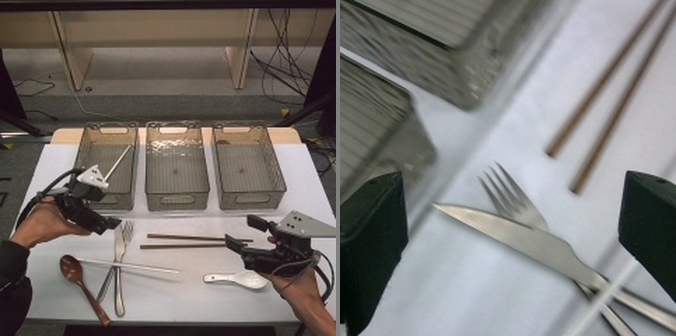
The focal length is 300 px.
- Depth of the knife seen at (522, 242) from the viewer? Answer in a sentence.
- The range from the camera to the knife seen at (522, 242) is 208 mm.
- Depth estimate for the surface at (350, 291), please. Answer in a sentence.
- The distance between the lens and the surface at (350, 291) is 64 mm.
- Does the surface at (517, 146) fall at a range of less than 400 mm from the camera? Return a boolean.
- true
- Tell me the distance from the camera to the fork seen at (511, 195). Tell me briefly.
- The depth of the fork seen at (511, 195) is 226 mm.
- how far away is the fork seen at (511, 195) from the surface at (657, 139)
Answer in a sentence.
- The direct distance between the surface at (657, 139) and the fork seen at (511, 195) works out to 121 mm.
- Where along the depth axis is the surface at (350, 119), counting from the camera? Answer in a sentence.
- Looking through the camera, the surface at (350, 119) is about 241 mm away.
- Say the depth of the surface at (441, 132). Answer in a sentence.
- The picture puts the surface at (441, 132) at a depth of 241 mm.
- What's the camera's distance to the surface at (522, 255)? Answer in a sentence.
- The camera is separated from the surface at (522, 255) by 213 mm.
